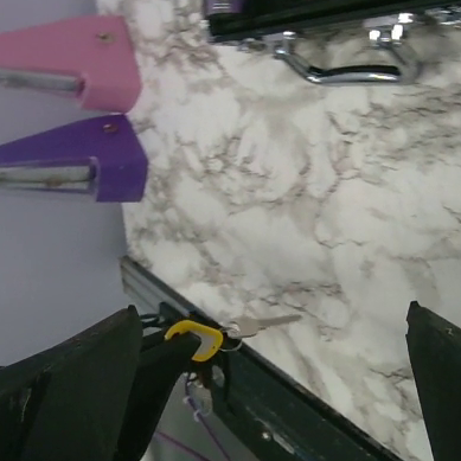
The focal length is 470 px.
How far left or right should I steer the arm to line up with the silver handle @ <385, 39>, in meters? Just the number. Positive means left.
-0.056

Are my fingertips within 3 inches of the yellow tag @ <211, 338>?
no

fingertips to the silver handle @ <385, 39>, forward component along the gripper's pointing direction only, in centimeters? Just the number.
16.0

